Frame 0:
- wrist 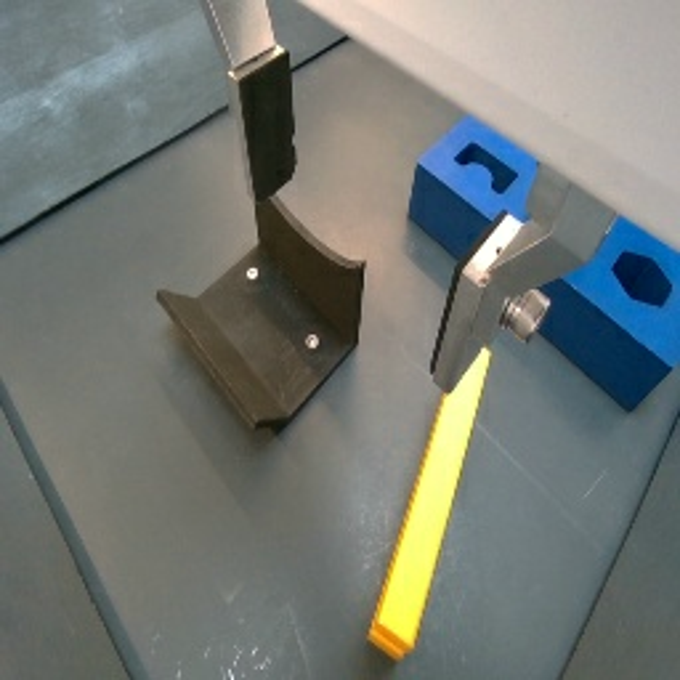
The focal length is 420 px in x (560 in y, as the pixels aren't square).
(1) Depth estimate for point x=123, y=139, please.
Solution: 42.9 centimetres
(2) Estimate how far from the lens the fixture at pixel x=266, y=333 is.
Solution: 33.9 centimetres
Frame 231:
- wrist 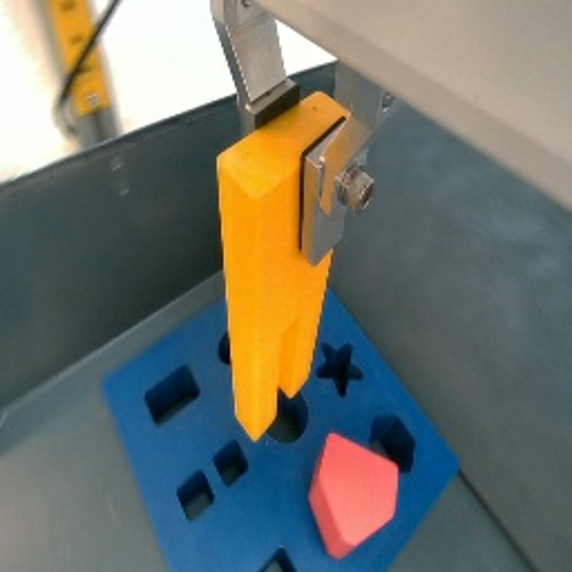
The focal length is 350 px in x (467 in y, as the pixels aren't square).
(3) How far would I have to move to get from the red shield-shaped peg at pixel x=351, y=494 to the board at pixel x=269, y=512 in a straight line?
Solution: 7.2 centimetres
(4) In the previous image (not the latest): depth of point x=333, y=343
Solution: 33.6 centimetres
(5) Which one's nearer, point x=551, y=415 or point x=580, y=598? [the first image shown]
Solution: point x=580, y=598
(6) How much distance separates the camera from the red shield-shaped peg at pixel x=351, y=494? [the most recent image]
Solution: 23.3 centimetres
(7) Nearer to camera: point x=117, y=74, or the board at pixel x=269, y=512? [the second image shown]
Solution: the board at pixel x=269, y=512
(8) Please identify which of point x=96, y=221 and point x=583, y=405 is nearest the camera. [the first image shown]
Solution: point x=583, y=405
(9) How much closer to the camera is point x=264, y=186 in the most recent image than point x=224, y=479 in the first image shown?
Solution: 17.1 centimetres
